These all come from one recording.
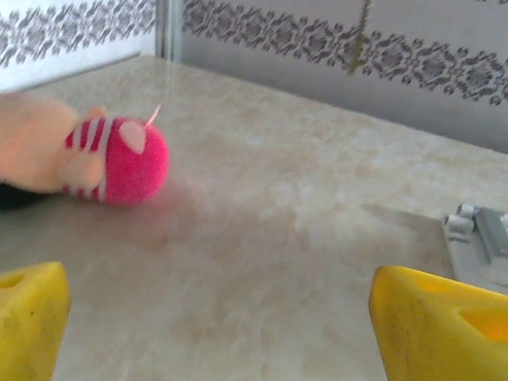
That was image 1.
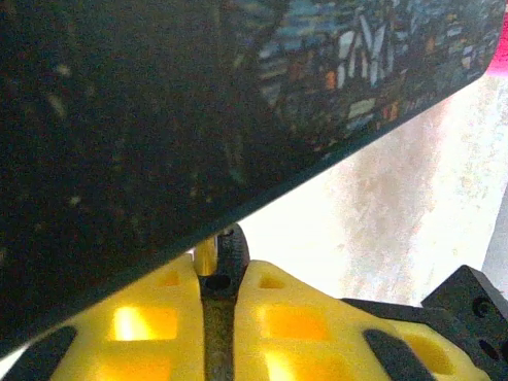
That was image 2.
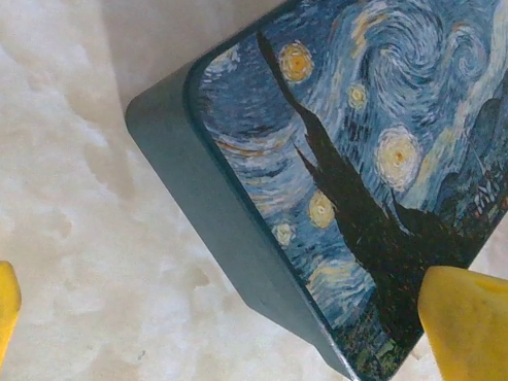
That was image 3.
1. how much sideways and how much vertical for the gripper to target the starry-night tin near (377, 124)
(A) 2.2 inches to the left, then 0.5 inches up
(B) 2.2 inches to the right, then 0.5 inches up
B
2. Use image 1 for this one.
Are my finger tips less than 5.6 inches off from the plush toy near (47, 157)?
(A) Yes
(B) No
B
